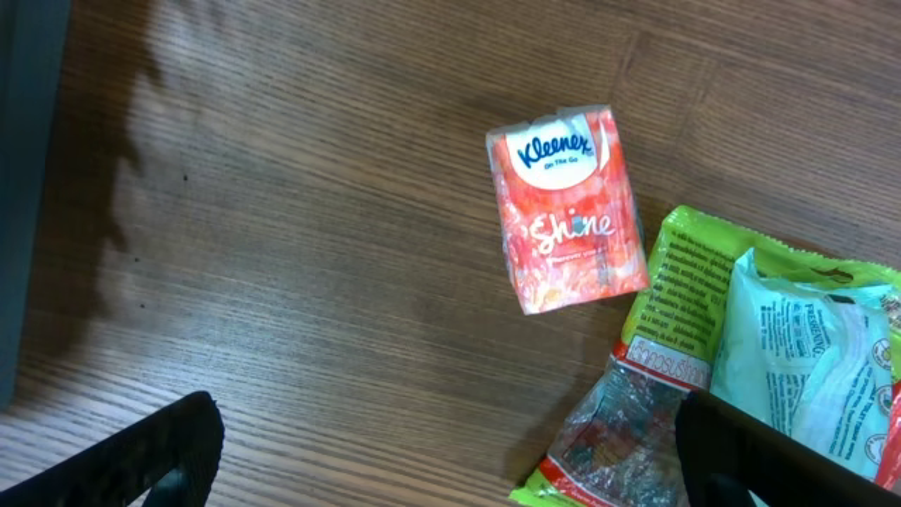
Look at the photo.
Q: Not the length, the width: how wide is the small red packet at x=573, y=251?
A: 5.1 centimetres
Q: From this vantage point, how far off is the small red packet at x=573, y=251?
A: 18.0 centimetres
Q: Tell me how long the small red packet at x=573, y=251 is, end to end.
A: 7.4 centimetres
